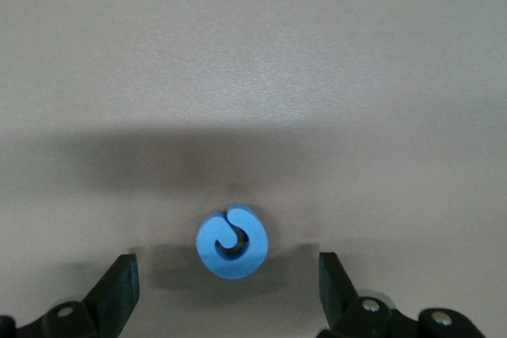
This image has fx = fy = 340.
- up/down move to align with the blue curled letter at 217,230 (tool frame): 0.021 m up
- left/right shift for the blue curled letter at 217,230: 0.004 m to the left
